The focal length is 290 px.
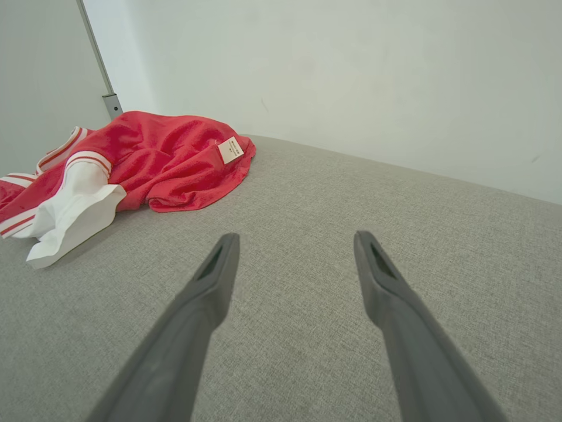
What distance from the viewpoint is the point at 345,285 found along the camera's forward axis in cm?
20.5

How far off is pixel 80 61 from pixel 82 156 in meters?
0.802

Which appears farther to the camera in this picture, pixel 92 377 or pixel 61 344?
pixel 61 344

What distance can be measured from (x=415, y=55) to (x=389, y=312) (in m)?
0.527

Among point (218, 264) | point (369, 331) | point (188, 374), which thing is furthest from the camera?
point (369, 331)

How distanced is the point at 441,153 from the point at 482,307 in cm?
40.4

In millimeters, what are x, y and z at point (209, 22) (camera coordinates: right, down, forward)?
(-175, -464, 754)

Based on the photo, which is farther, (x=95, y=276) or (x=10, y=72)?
(x=10, y=72)

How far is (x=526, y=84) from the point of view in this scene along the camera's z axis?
0.386 metres

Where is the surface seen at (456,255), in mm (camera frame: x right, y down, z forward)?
(140, 35, 213)

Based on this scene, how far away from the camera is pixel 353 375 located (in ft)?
0.505

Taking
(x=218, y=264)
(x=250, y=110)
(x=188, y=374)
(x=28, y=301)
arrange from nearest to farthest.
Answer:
(x=188, y=374), (x=218, y=264), (x=28, y=301), (x=250, y=110)

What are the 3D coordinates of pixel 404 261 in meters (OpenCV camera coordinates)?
(0.098, 0.039, 0.216)

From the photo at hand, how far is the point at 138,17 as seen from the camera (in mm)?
946

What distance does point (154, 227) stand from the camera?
1.033 ft

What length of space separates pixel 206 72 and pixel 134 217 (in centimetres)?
63.6

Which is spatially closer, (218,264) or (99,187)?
(218,264)

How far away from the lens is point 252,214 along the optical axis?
303 millimetres

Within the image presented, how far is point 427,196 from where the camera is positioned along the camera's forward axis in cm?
29.4

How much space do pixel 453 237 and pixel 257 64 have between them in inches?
24.96

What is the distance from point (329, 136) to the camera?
65.2 cm

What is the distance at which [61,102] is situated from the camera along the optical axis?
911 mm

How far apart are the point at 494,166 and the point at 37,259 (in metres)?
0.624
